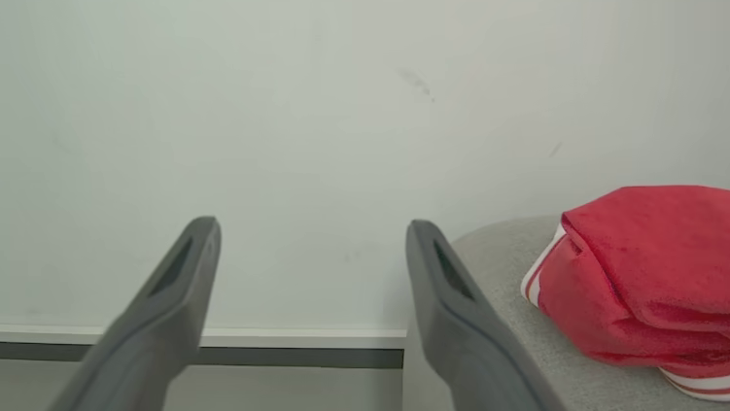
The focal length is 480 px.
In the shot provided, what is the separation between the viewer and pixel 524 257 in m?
0.41

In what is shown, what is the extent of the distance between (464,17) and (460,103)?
0.09m

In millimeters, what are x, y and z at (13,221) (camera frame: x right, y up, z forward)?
(-475, -21, 594)

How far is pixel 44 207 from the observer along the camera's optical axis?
0.58 meters

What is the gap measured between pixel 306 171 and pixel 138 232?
0.25 meters

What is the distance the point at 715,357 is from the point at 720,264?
2.30 inches

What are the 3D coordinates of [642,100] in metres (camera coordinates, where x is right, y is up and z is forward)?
(0.298, 0.114, 0.538)

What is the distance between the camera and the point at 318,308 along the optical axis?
26.65 inches

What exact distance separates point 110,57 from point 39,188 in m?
0.21

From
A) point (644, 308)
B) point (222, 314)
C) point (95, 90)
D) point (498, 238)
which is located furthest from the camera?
point (222, 314)

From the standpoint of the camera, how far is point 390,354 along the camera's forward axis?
0.72 meters

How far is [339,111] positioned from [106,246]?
0.37 m

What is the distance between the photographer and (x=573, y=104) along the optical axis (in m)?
0.54

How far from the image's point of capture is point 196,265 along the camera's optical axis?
0.09 m

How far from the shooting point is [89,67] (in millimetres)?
502

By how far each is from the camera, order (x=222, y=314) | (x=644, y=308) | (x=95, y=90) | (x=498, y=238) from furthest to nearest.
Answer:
1. (x=222, y=314)
2. (x=95, y=90)
3. (x=498, y=238)
4. (x=644, y=308)

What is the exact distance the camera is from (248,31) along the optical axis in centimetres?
49.0

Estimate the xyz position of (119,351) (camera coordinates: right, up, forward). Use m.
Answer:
(-0.039, -0.023, 0.072)

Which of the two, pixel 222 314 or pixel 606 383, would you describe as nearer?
pixel 606 383

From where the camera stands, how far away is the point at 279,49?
1.642ft

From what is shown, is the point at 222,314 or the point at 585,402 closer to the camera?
the point at 585,402

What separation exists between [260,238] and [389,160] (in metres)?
0.20

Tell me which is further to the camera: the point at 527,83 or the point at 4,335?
the point at 4,335
